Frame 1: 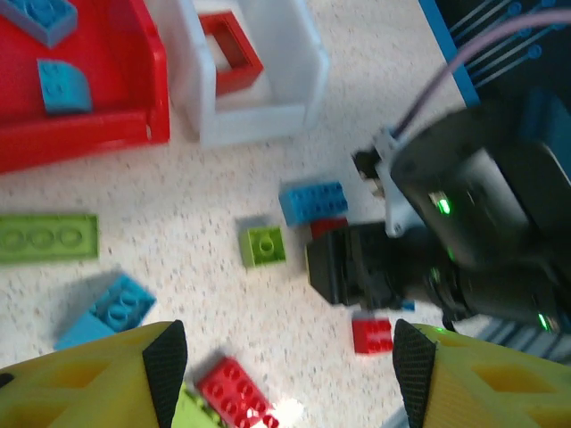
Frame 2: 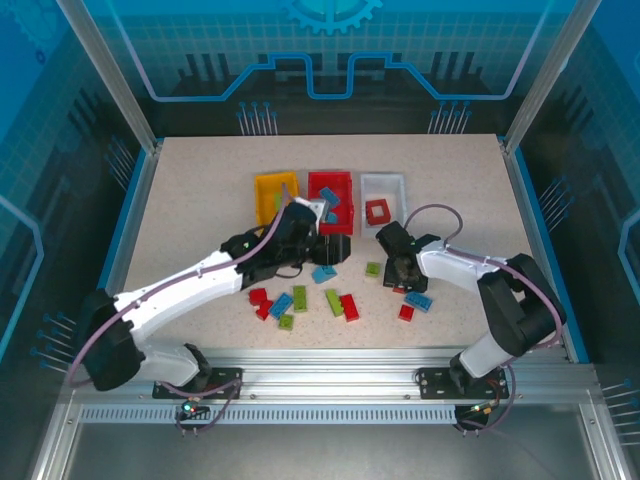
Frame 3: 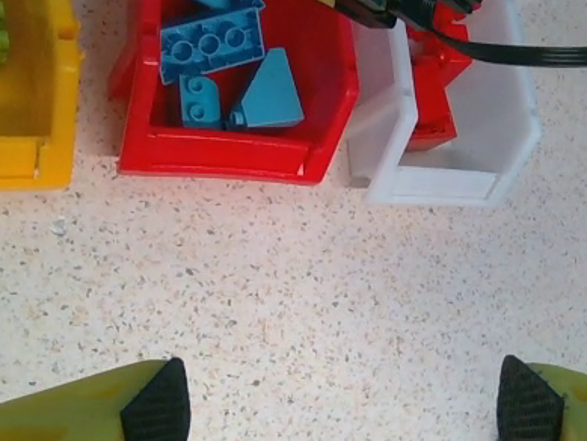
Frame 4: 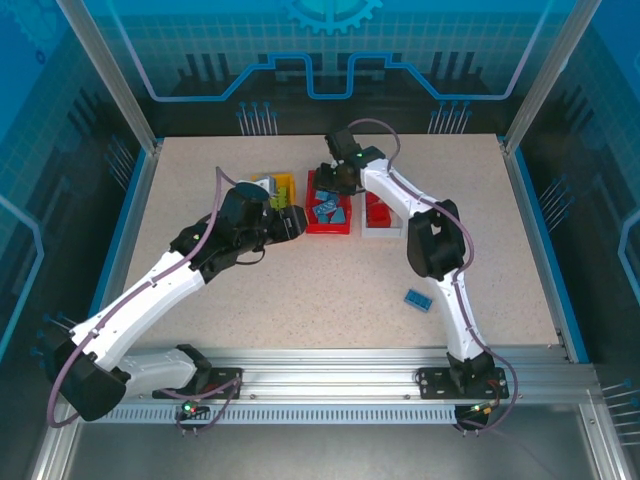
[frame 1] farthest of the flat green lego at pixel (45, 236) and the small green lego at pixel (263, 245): The small green lego.
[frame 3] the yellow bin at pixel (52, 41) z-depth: 25.7 cm.
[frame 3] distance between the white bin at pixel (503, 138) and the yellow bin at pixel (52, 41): 30.0 cm.
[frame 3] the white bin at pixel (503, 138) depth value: 41.1 cm.
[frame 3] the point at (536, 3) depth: 55.6 cm.
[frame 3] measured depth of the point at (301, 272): 37.4 cm.
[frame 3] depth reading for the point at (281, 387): 35.3 cm.
